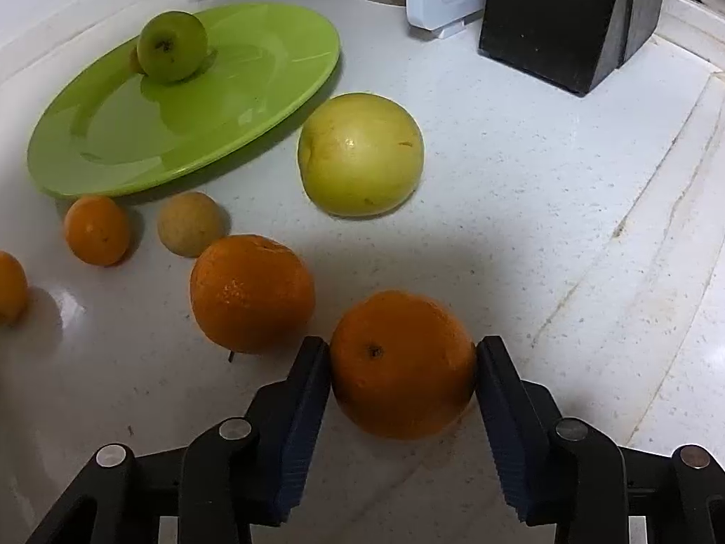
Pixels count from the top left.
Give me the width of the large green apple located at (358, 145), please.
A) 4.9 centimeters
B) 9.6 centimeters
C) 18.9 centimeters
A
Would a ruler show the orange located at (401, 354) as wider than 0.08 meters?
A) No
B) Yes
A
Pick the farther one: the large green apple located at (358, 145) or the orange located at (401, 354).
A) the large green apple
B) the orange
A
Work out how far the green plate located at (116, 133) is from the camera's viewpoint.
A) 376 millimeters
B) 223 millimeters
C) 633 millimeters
B
